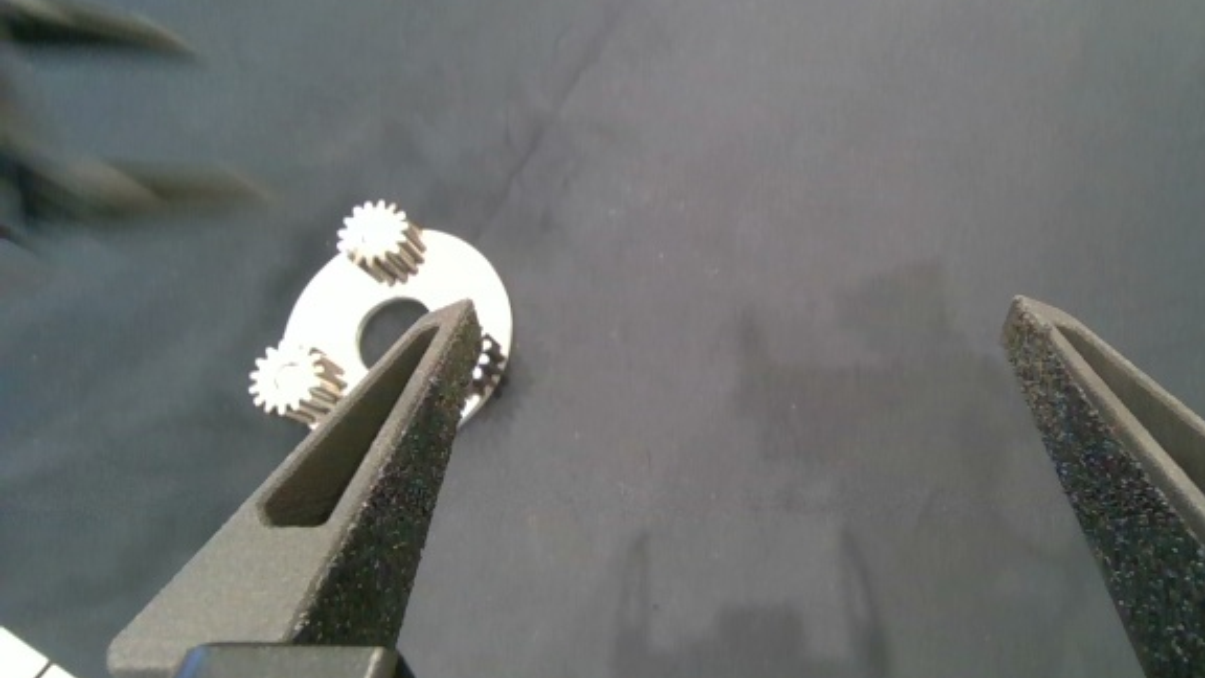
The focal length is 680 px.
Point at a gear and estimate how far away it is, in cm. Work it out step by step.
Location: (379, 235)
Edge pixels: (351, 215), (415, 268)
Size in pixels = sqrt((415 - 351)^2 + (268 - 215)^2) = 83 px
Actual size ≈ 4.6 cm
Distance from the camera = focal length * actual size / size in pixels = 680 * 4.6 / 83 = 37.7 cm
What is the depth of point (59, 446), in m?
0.410
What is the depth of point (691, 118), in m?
0.441
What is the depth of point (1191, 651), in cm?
7.7
